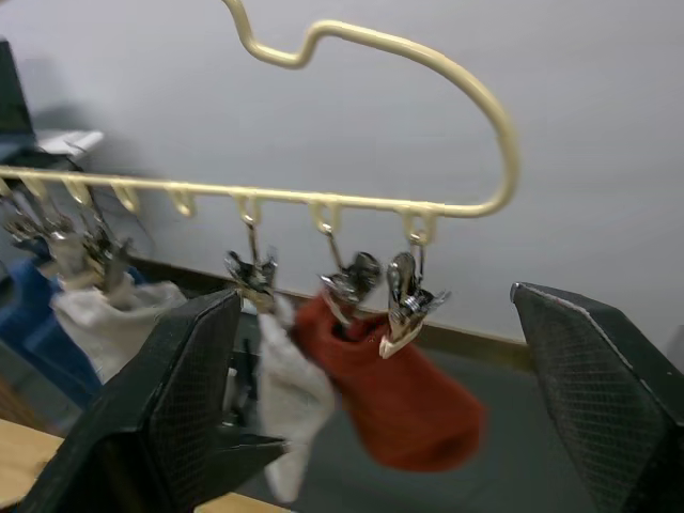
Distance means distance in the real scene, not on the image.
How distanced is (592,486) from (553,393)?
1.8cm

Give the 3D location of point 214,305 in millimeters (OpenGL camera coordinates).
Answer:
(-28, -11, -90)

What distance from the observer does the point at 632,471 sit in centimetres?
6.4

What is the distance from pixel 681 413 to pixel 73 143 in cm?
117.9

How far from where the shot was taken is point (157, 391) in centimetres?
6.3

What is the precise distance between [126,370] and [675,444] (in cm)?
8.4

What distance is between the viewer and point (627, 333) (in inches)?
2.83

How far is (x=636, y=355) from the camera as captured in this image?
68mm

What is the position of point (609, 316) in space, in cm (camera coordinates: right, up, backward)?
(5.0, -1.2, -7.6)

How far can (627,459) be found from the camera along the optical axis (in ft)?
0.213

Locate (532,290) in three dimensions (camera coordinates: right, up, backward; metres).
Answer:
(0.045, -0.009, -0.098)

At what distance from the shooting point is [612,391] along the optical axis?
0.224 feet

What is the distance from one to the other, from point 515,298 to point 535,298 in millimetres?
10

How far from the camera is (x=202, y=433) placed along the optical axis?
75 millimetres

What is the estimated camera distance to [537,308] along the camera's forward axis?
0.309 ft

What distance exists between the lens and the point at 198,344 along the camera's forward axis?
7.7cm
